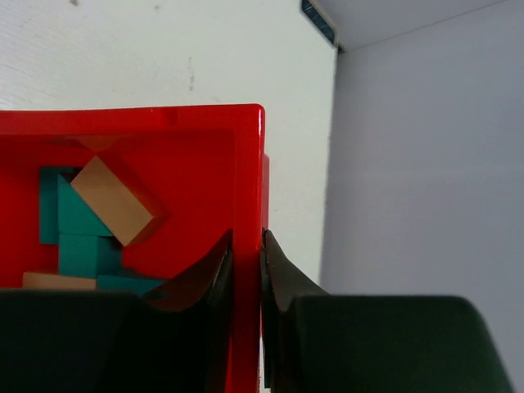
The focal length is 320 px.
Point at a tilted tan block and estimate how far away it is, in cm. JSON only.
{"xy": [111, 201], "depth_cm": 17.5}
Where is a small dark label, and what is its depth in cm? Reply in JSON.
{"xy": [319, 21], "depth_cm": 51.4}
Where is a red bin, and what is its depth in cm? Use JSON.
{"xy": [246, 148], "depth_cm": 11.6}
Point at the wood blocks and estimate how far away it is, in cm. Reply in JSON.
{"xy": [82, 255], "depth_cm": 17.9}
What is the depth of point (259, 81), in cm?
39.9
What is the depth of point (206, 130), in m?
0.12
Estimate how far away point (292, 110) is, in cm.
45.5
